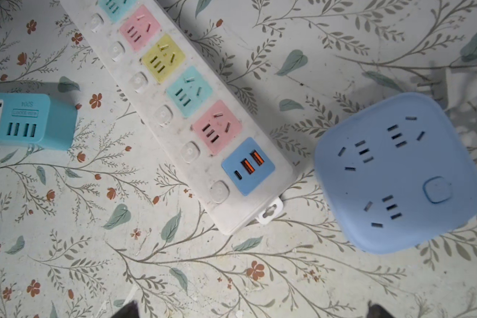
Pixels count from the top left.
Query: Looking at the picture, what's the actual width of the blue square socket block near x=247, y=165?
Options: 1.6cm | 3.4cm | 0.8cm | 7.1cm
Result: 3.4cm
